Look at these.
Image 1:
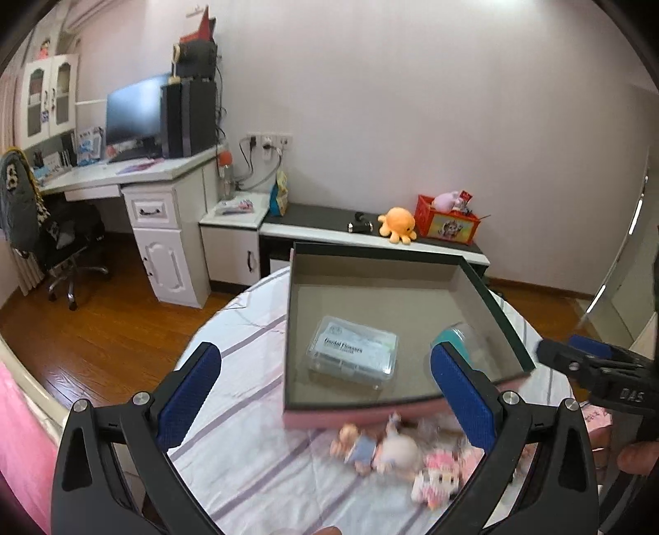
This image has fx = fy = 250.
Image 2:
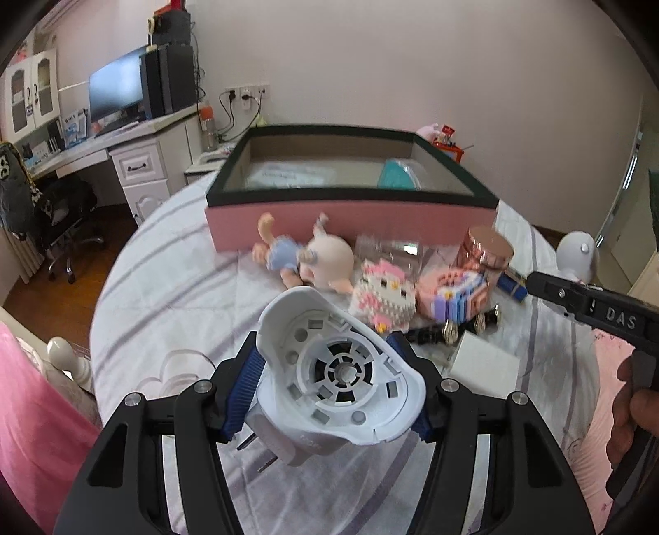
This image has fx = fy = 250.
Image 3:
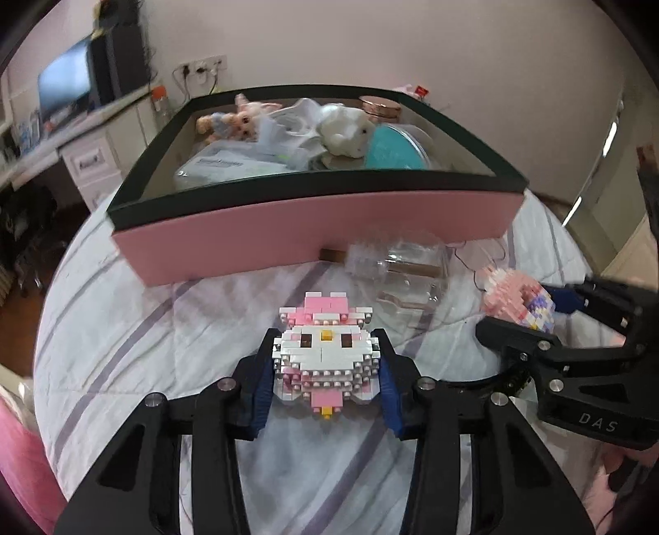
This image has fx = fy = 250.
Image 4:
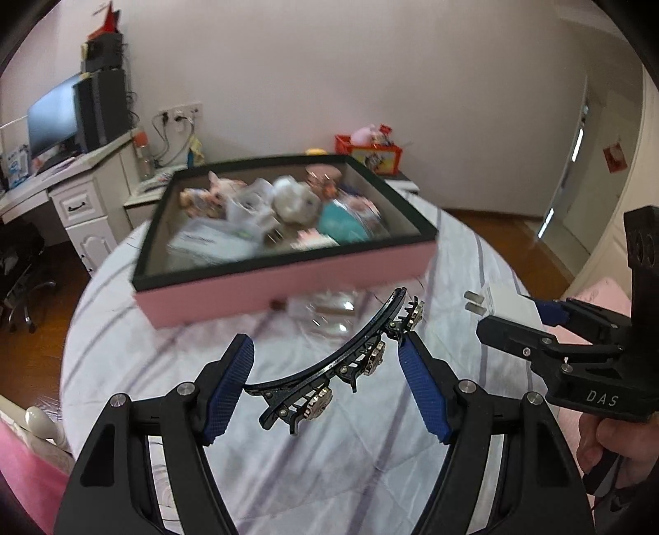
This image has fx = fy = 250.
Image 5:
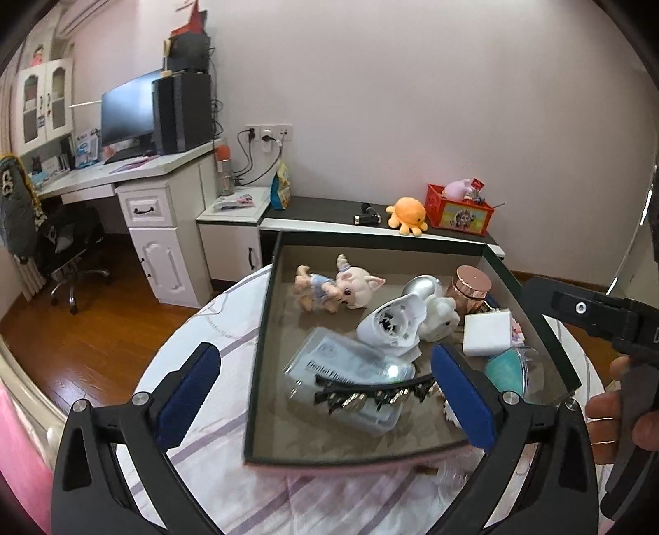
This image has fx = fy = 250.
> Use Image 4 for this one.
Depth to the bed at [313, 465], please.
Roughly 5.0in.
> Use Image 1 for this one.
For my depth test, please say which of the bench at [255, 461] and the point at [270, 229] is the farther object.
I think the point at [270, 229].
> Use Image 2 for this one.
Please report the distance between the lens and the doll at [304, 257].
It's 6.9in away.
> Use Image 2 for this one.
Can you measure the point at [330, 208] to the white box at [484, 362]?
Straight line: 6.4in.
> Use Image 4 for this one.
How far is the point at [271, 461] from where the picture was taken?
It's roughly 4.9in from the lens.
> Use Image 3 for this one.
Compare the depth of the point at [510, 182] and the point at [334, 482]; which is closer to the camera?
Looks like the point at [334, 482].
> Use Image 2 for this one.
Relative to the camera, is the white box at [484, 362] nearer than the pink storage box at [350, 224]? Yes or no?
yes
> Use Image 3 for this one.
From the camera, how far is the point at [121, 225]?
About 3.8in.
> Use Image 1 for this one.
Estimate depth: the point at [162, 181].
Depth: 32.2in.
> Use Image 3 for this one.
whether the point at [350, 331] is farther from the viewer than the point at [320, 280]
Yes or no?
no
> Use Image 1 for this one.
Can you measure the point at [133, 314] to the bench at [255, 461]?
Straight line: 53.4in.
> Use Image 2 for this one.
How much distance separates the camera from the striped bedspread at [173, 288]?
The striped bedspread at [173, 288] sits about 7.1in away.
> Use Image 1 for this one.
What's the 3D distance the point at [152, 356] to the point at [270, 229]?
My estimate is 32.6in.
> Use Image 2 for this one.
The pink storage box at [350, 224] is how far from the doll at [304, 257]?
2.5in
